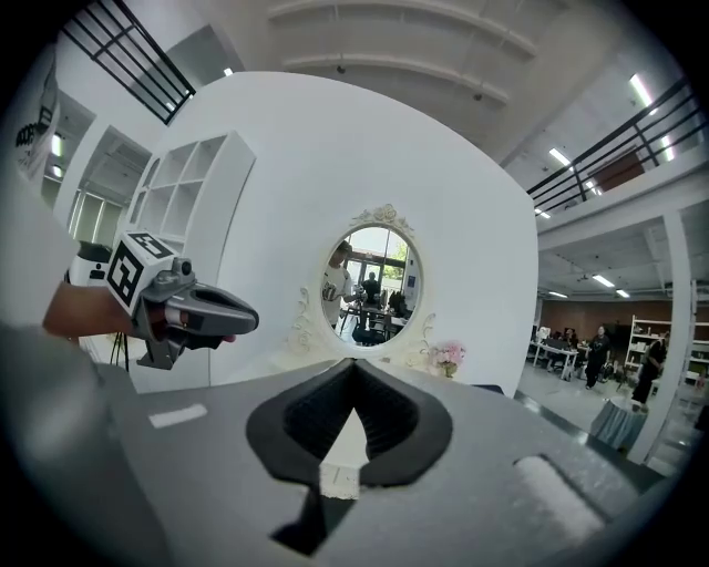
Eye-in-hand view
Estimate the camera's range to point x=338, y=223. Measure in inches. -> about 29.2 in
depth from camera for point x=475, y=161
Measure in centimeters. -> about 77.4 cm
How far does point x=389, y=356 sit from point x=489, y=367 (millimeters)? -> about 565 mm
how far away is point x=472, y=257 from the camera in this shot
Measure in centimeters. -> about 71.9 cm
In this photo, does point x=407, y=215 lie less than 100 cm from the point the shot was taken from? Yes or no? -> yes
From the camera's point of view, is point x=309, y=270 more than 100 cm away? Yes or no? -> no
